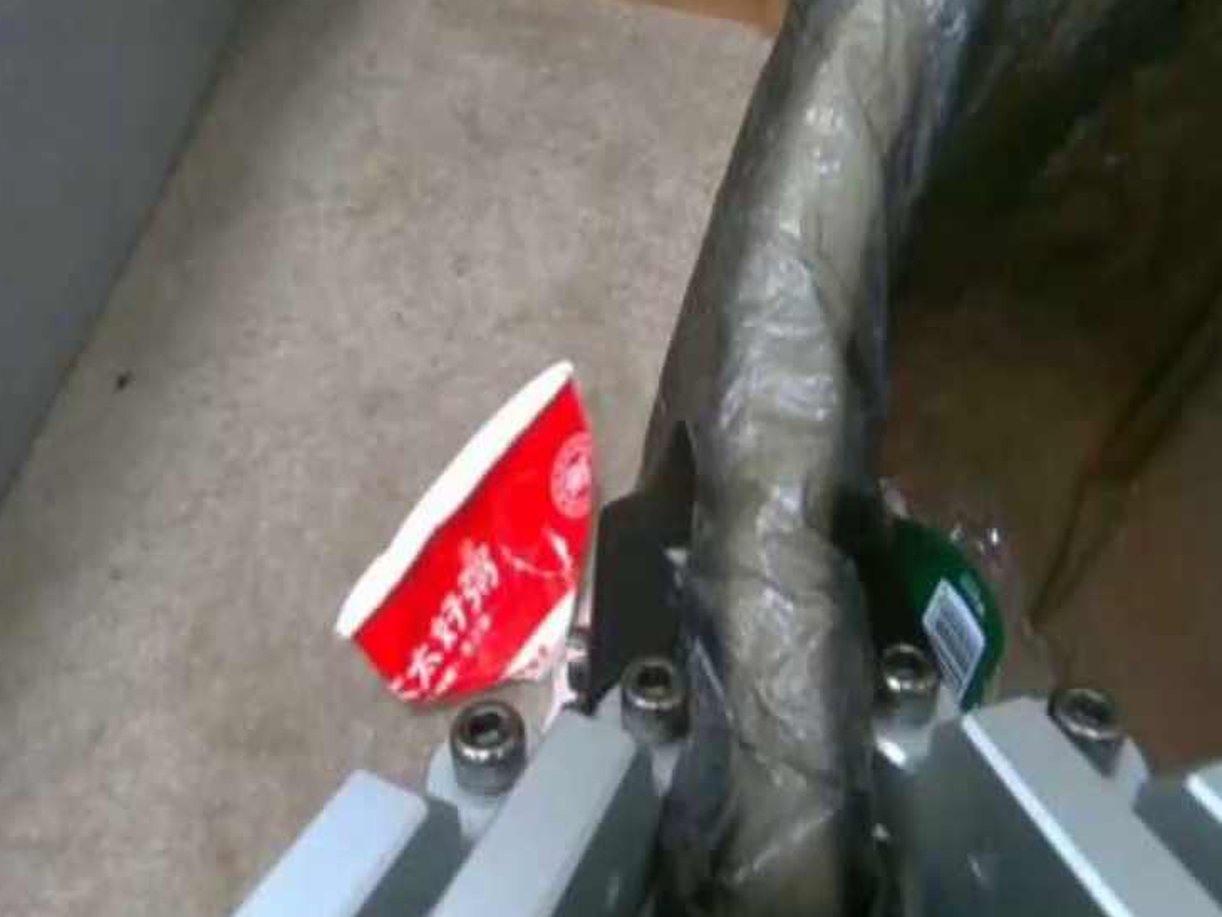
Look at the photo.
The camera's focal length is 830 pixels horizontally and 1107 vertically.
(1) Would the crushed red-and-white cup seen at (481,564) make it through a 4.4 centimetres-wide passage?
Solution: nope
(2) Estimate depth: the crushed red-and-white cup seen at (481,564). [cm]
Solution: 45.3 centimetres
